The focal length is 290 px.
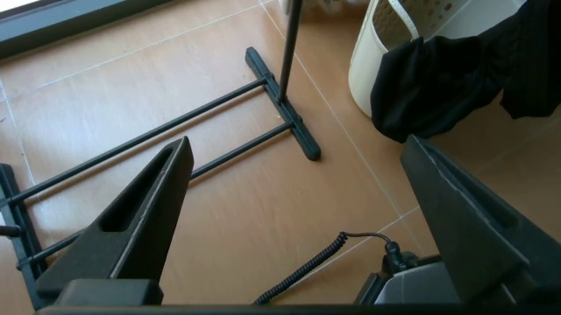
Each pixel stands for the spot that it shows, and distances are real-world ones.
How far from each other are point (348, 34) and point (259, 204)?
0.64 meters

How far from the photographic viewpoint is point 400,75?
0.57 m

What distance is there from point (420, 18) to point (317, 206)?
0.64 m

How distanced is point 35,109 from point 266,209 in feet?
2.38

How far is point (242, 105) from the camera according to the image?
0.87 metres

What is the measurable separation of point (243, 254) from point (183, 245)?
0.16m

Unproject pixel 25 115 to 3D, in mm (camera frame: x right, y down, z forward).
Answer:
(-725, -122, 814)

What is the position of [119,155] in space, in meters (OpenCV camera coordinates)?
(-0.445, -0.009, 0.797)

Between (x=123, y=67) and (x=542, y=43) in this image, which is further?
(x=123, y=67)

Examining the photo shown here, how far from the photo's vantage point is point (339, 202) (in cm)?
79.1

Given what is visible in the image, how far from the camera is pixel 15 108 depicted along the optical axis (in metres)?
0.82

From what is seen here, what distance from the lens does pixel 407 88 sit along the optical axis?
57.8 cm

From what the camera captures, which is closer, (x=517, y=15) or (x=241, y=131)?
(x=517, y=15)

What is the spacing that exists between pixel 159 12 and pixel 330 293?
1003 mm

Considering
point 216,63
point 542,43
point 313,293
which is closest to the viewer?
point 542,43

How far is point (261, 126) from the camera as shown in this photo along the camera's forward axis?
0.85 meters

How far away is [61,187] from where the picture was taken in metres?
0.76

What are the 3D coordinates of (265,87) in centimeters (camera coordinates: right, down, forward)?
(-4.1, -21.6, 87.8)

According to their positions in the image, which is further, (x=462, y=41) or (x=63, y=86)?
(x=63, y=86)

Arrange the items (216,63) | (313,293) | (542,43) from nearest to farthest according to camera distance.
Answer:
(542,43) → (313,293) → (216,63)

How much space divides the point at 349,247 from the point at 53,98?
3.102 ft

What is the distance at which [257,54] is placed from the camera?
2.912 ft

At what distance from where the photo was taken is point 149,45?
90.6 centimetres
